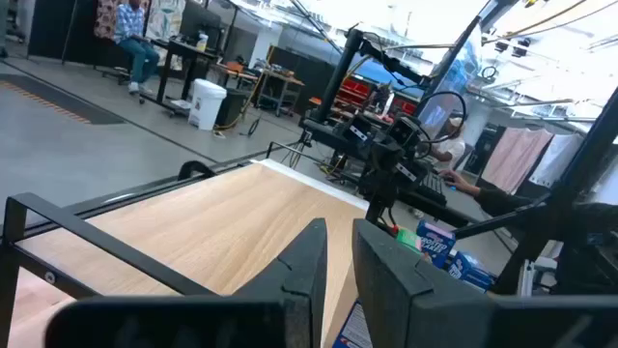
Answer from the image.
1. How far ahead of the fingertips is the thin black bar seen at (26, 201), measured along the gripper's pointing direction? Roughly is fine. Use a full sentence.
The remaining forward travel before the fingers are even with the thin black bar seen at (26, 201) is 7 centimeters.
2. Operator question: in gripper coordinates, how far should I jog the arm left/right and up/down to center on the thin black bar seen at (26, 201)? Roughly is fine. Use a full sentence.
In the gripper's own frame, pointing the fingers straight at the thin black bar seen at (26, 201) calls for a shift of 18 centimeters to the left and 2 centimeters down.
